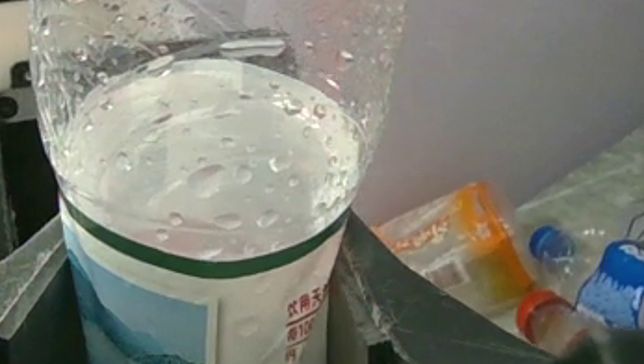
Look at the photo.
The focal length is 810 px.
Input: does the surface at column 71, row 45 sit further than 15 centimetres away from the lens
Write 1 for yes and 0 for no.
Output: 0
Input: Depth reading at the surface at column 249, row 78? A rough figure will do. Write numbers in words.
Output: Nine centimetres
Input: Estimate depth: the surface at column 49, row 316. A rough figure will do. Write numbers in words.
Output: Eleven centimetres
Input: What is the distance between the surface at column 0, row 212 and the surface at column 249, row 78, measured point to point? A rough figure will do. Write numbers in words.
Output: Twelve centimetres
Input: Under 10 centimetres from the camera, the surface at column 0, row 212? Write 1 for yes and 0 for no.
Output: 0
Input: Where along the depth axis is the surface at column 143, row 325, counting from the camera? A rough figure will do. Write numbers in words.
Output: Ten centimetres
Input: closest to cam between the surface at column 67, row 249 and the surface at column 420, row 221?
Output: The surface at column 67, row 249
